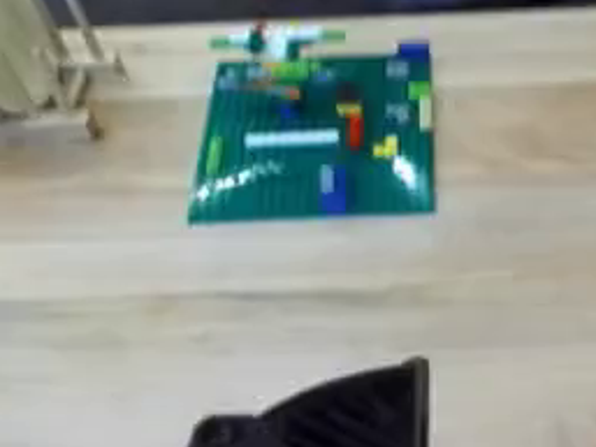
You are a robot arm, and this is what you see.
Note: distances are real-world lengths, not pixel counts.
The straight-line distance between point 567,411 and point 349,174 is 8.7 in.
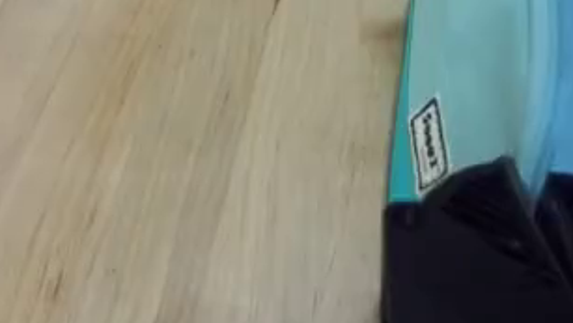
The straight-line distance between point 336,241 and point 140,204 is 3.3 in.
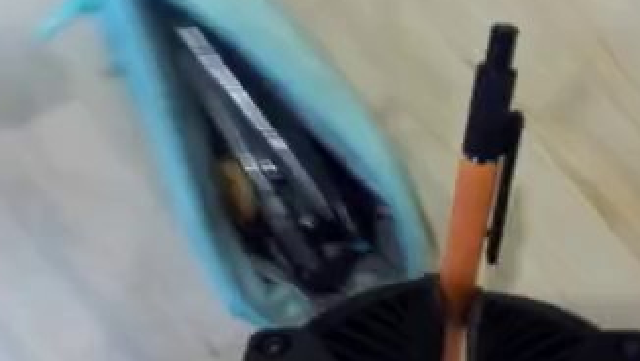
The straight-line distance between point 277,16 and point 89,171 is 6.0 in.
